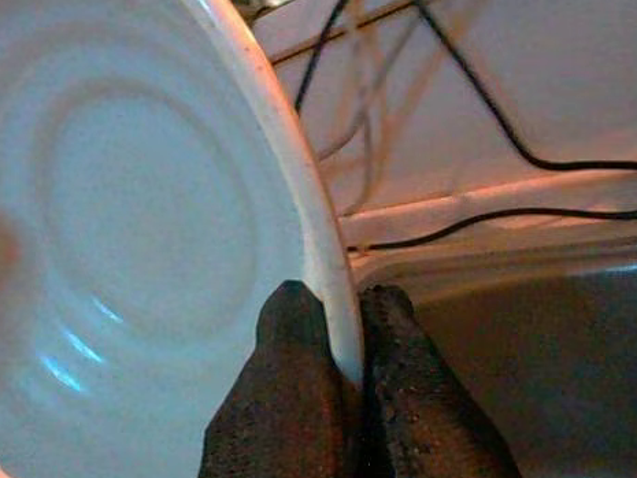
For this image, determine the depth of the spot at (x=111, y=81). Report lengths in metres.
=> 0.121
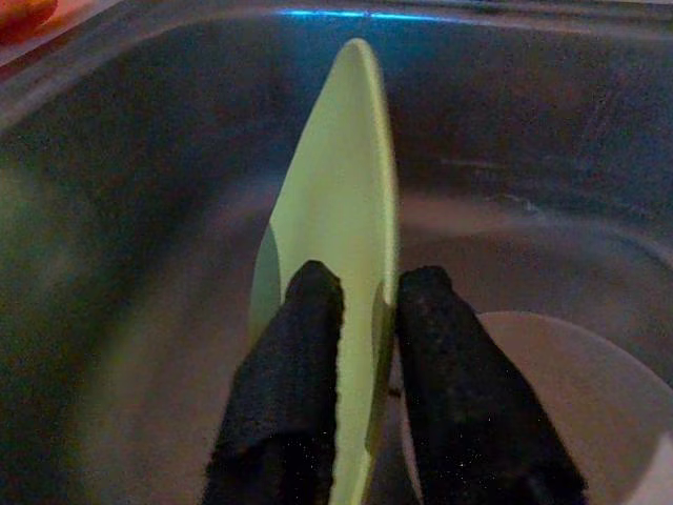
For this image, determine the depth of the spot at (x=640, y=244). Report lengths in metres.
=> 0.337
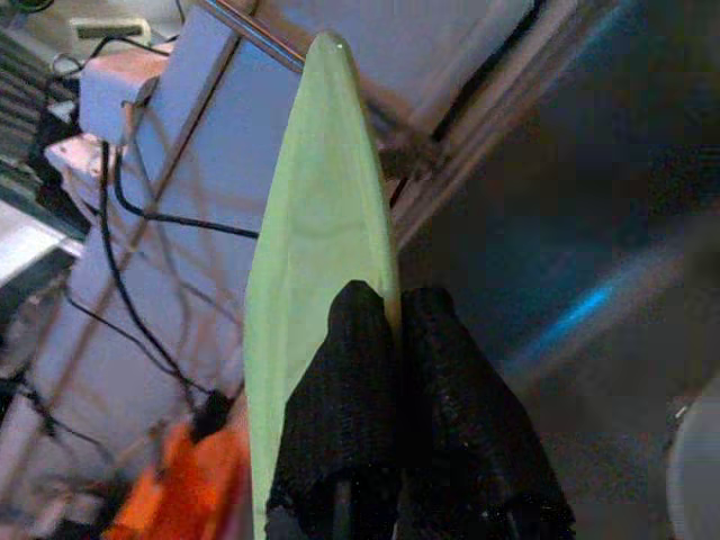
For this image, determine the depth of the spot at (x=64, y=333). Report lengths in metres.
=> 0.510
